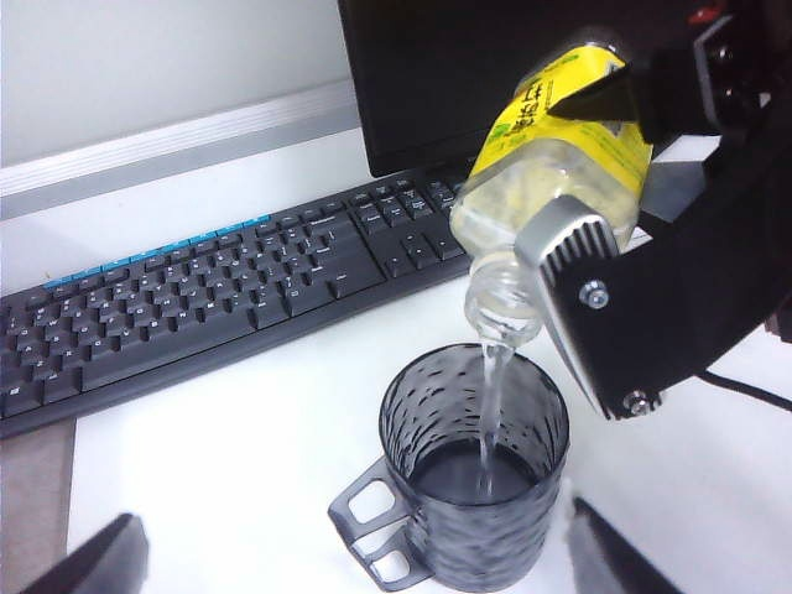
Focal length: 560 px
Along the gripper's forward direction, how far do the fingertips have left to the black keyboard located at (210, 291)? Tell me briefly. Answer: 30.1 centimetres in the pointing direction.
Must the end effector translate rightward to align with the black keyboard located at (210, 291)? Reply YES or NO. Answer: NO
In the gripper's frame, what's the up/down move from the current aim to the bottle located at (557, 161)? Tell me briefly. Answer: Target offset 2.6 centimetres up.
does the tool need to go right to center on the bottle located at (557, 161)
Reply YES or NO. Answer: YES
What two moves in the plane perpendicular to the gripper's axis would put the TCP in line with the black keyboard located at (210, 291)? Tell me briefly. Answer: Move the gripper 13.9 centimetres left and 11.8 centimetres down.
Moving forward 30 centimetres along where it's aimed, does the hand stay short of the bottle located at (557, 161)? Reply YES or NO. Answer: NO
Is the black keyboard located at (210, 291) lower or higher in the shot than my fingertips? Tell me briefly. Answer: In the shot, the black keyboard located at (210, 291) appears higher than the fingertips.
